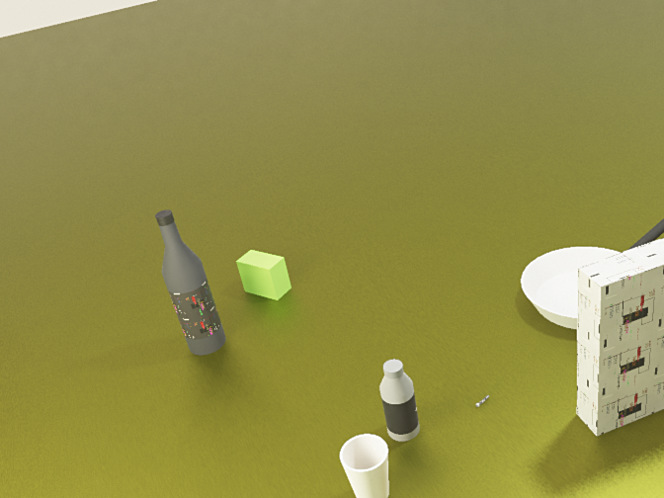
I'd like the distance from the camera to the spot at pixel [626, 368]. Give it in m. Format: JSON
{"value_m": 1.01}
I'd like the distance from the camera to the cup at [367, 457]. Give it in m. Format: JSON
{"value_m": 1.05}
I'd like the distance from the camera to the box at [264, 275]. Give it in m. Format: JSON
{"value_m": 1.51}
I'd like the distance from the camera to the bottle at [189, 290]. Give it in m. Format: JSON
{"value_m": 1.34}
I'd like the distance from the camera to the spot at pixel [567, 350]. Give it in m. Format: JSON
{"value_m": 1.23}
I'd like the distance from the camera to the spot at pixel [521, 480]. Give it in m. Format: JSON
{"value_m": 1.02}
the camera and the spot at pixel [373, 345] less than 1.8 m apart? Format: JSON
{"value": true}
